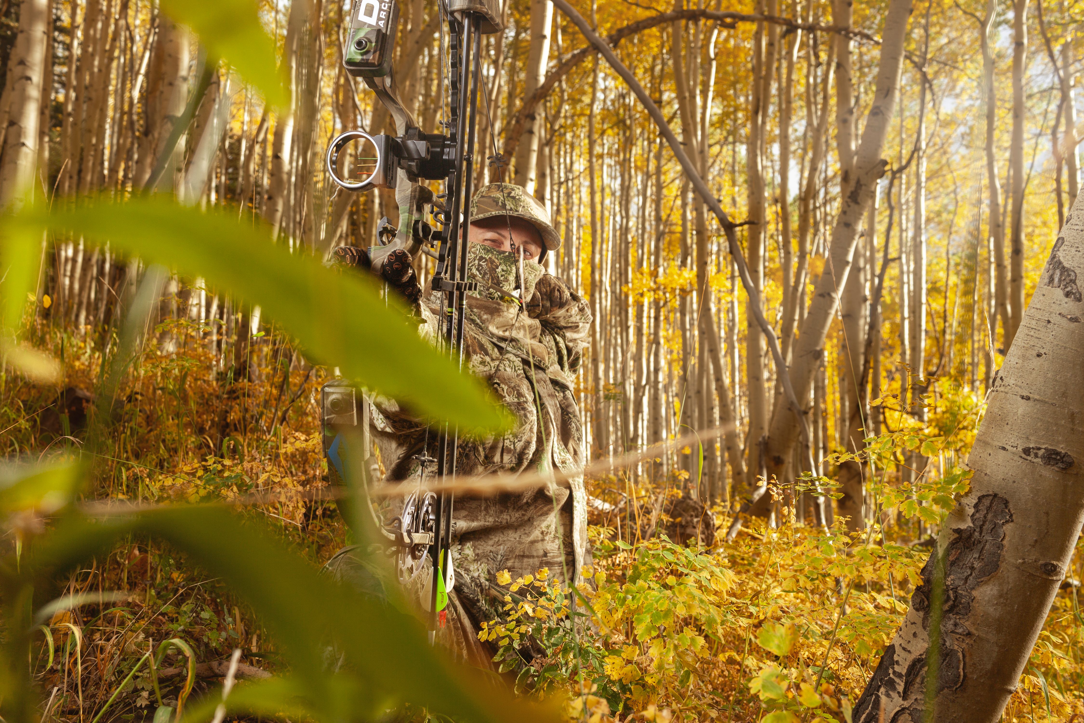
the camouflage cap at (x=516, y=208) observed depth (m): 2.1
nearer of the spot at (x=369, y=358) and the camouflage hunter at (x=535, y=438): spot at (x=369, y=358)
the camouflage face mask at (x=501, y=272) / the camouflage cap at (x=516, y=208) distance (m): 0.2
